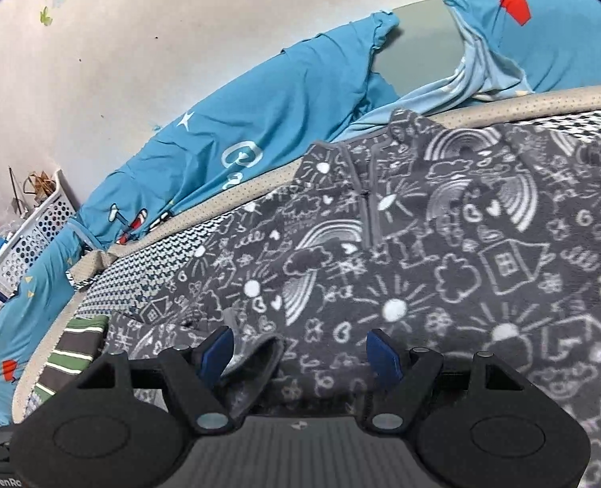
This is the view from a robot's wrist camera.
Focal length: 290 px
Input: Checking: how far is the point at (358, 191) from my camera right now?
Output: 11.0 inches
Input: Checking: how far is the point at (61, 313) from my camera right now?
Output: 22.1 inches
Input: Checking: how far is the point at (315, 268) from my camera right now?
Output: 9.5 inches
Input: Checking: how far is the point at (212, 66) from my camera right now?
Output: 17.8 inches
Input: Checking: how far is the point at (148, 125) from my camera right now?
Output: 22.1 inches
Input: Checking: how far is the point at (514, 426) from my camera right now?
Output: 1.7 inches
